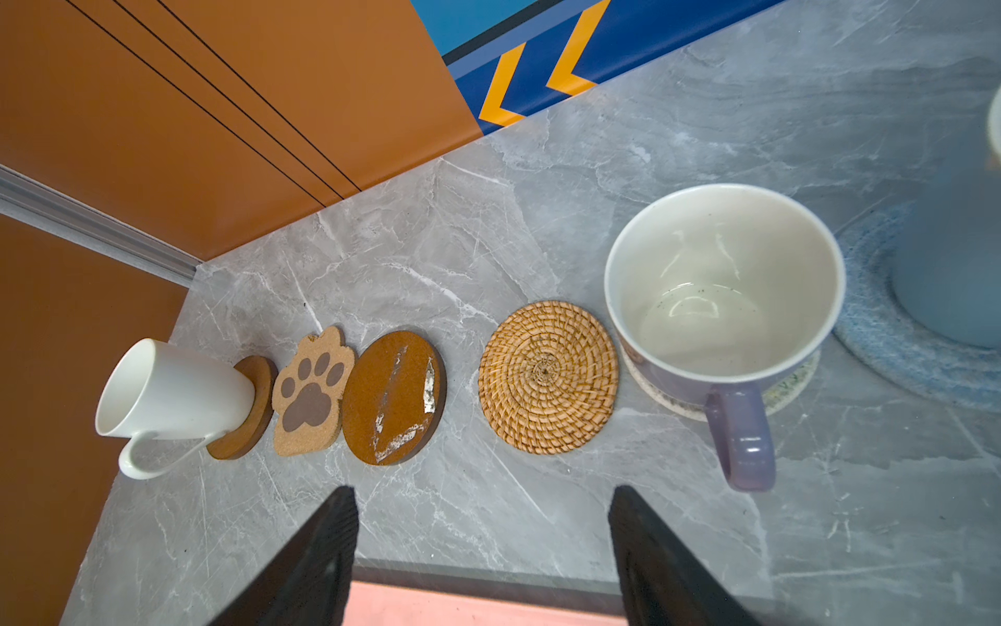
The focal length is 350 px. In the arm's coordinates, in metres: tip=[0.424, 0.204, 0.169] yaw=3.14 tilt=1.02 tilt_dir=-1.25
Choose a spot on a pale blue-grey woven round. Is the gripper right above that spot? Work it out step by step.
Pale blue-grey woven round: pixel (888, 352)
Going straight down, the gripper lands at: (600, 499)
Error right in the image ≈ 0.155 m
Error up in the image ≈ 0.060 m
Image right, in the arm's axes = (cos(yaw), sin(yaw)) = (cos(3.14), sin(3.14)) = (-1.000, 0.002)
Image up, in the arm's axes = (-sin(yaw), cos(yaw)) = (-0.002, -1.000)
Move = error right * image right + error up * image up = 0.155 * (-1.000, 0.002) + 0.060 * (-0.002, -1.000) = (-0.155, -0.060) m
Target = tip + move = (0.424, 0.204) + (-0.155, -0.060) = (0.269, 0.144) m
Distance to move = sqrt((-0.155)^2 + (-0.060)^2) = 0.166 m
Lined up (within 0.02 m)? 0.166 >= 0.02, so no
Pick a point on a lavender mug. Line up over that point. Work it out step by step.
Lavender mug: pixel (725, 303)
Going straight down, the gripper lands at: (600, 499)
Error right in the image ≈ 0.094 m
Error up in the image ≈ 0.100 m
Image right, in the arm's axes = (cos(yaw), sin(yaw)) = (cos(3.14), sin(3.14)) = (-1.000, 0.002)
Image up, in the arm's axes = (-sin(yaw), cos(yaw)) = (-0.002, -1.000)
Move = error right * image right + error up * image up = 0.094 * (-1.000, 0.002) + 0.100 * (-0.002, -1.000) = (-0.094, -0.100) m
Target = tip + move = (0.424, 0.204) + (-0.094, -0.100) = (0.330, 0.104) m
Distance to move = sqrt((-0.094)^2 + (-0.100)^2) = 0.137 m
Lined up before the move (within 0.02 m)? 0.137 >= 0.02, so no
